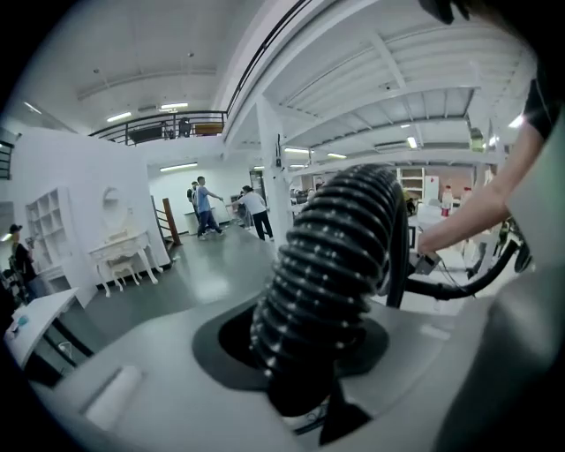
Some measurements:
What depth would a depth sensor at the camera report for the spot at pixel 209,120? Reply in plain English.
Relative to the camera, the spot at pixel 209,120 sits at a depth of 10.5 feet.
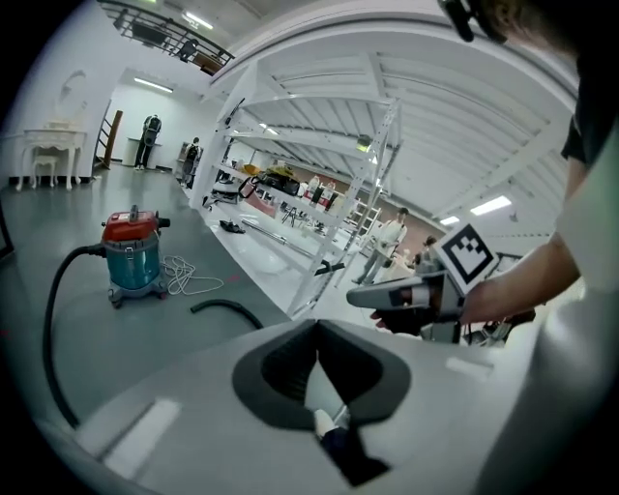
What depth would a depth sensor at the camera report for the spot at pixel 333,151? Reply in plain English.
Relative to the camera, the spot at pixel 333,151 sits at a depth of 2.6 feet.
